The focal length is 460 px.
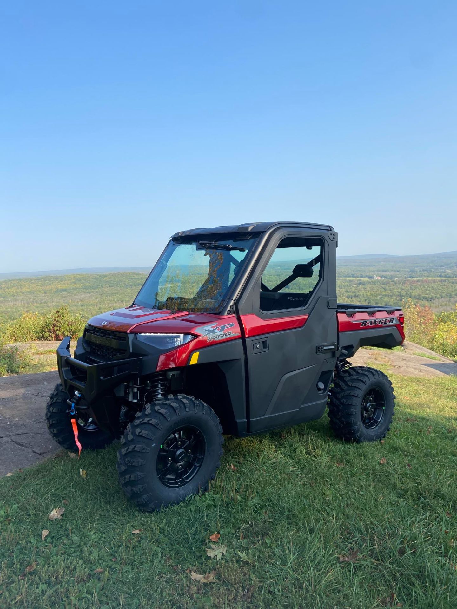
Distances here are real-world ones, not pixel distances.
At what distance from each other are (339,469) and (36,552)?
276 centimetres

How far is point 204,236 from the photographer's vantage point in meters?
4.85

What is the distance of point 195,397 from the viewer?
14.6ft

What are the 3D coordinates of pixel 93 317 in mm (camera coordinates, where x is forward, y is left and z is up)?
(4785, 1404, -140)

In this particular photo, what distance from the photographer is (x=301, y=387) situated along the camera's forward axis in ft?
15.2

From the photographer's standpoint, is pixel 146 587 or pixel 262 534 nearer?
pixel 146 587

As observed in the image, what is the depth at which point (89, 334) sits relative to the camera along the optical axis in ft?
15.1

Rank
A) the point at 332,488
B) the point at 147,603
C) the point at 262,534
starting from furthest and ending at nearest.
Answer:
the point at 332,488, the point at 262,534, the point at 147,603

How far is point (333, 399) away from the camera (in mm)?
5305

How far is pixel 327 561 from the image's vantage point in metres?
3.15

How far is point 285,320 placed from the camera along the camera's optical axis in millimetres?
4438

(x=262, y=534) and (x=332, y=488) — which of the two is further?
(x=332, y=488)

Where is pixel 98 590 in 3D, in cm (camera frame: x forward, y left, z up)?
(292, 83, -181)

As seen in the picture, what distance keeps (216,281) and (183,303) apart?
40 cm

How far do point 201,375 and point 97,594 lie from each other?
1.96 meters

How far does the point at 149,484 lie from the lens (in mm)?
3666

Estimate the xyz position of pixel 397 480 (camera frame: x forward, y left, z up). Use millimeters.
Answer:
(4316, -1585, -1650)

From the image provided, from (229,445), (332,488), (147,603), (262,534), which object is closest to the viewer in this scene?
(147,603)

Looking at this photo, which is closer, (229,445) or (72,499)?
(72,499)

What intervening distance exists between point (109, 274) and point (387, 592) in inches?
2477

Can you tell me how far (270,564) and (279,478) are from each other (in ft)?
3.85

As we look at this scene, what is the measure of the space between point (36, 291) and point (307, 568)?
75.2m

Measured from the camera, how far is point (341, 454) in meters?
4.95
